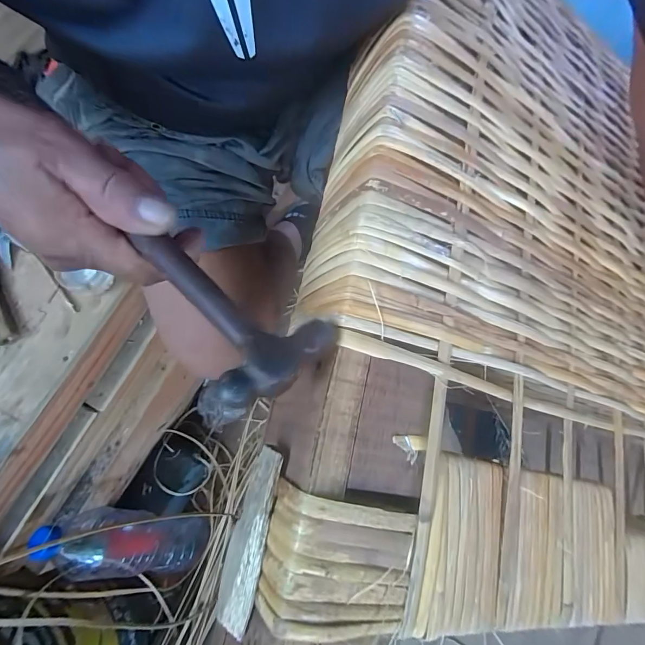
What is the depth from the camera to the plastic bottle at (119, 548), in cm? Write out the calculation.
Edges: (27, 543), (208, 543)
True size parallel to the image plane ~ 24.5 cm
Size in the image = 208 - 27 = 181 px
Focal length ~ 370 px
Distance from the camera = focal length * true size / size in the image = 370 * 24.5 / 181 = 50.1 cm
